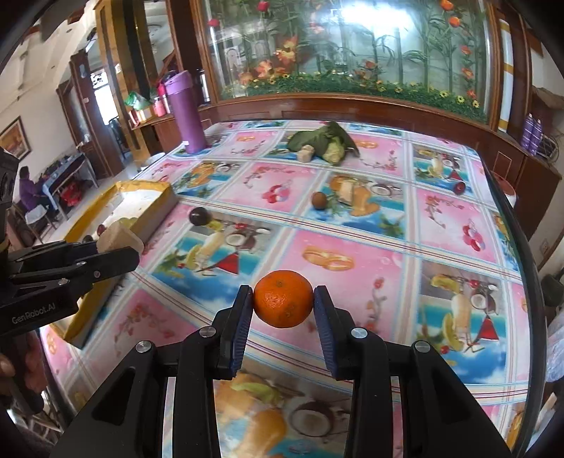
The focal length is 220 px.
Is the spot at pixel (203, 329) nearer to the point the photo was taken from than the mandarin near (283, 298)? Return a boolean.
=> True
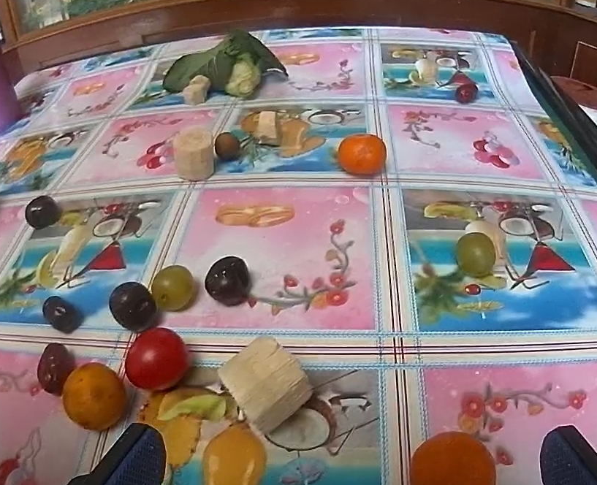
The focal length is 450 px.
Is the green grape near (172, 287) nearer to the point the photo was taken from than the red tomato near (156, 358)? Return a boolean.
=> False
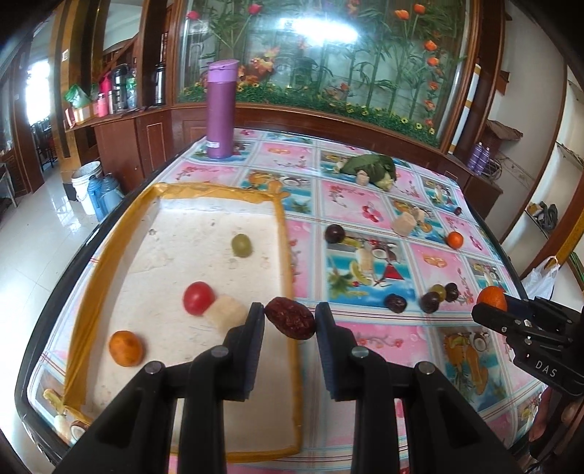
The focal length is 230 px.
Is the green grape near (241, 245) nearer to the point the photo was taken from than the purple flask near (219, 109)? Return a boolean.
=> True
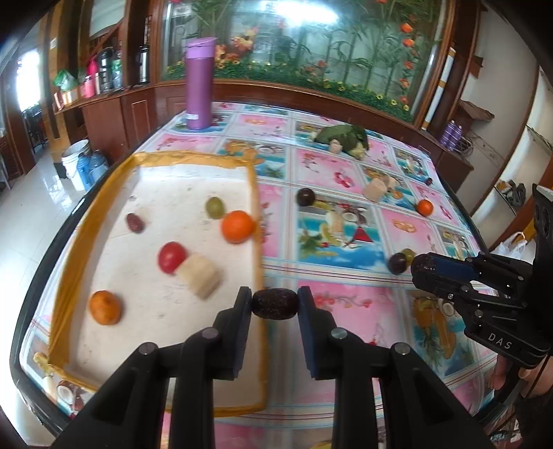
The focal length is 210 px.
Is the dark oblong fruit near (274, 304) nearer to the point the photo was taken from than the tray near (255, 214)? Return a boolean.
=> True
